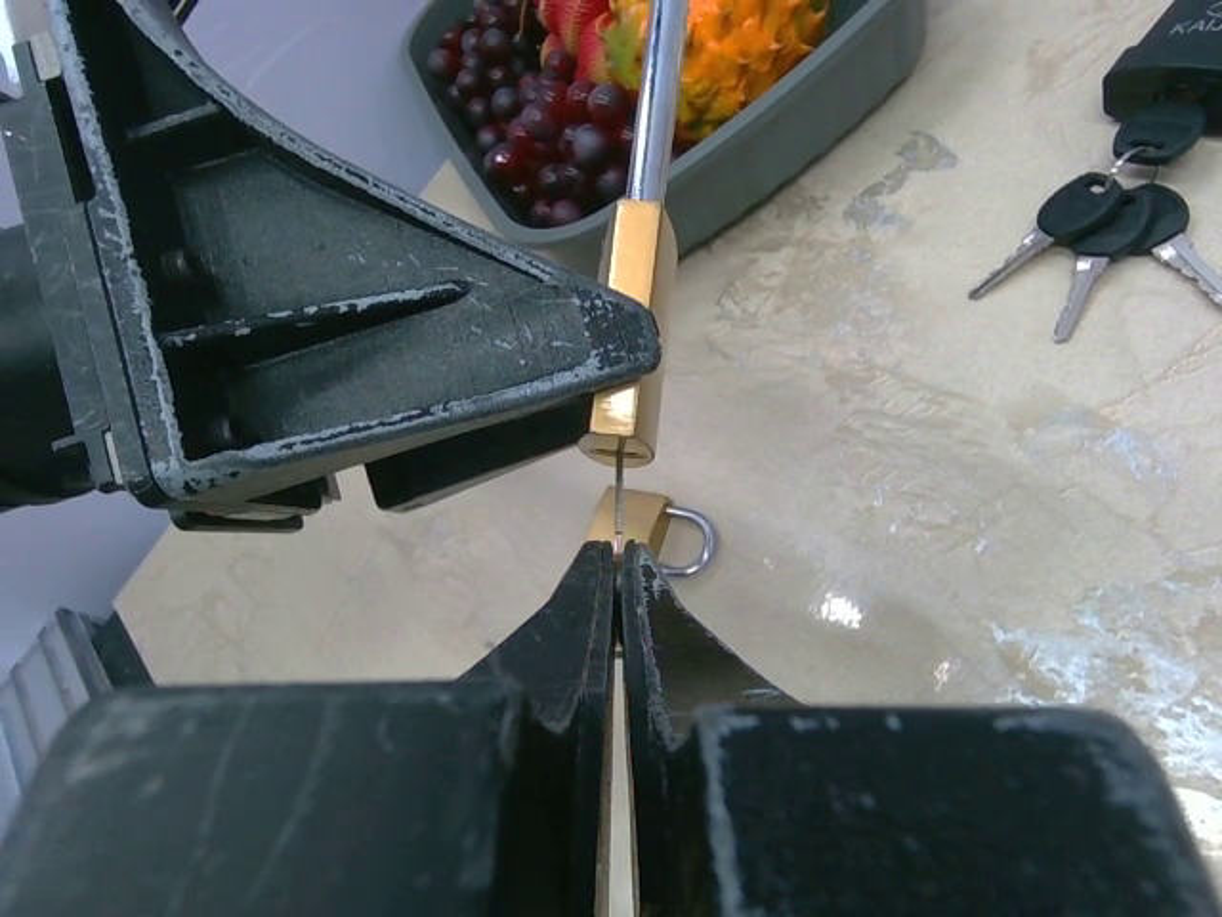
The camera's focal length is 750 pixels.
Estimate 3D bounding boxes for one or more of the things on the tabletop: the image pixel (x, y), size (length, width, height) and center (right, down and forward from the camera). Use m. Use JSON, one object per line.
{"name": "black-headed key", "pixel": [1087, 203], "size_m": [0.062, 0.024, 0.017], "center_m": [0.169, -0.083, 0.287]}

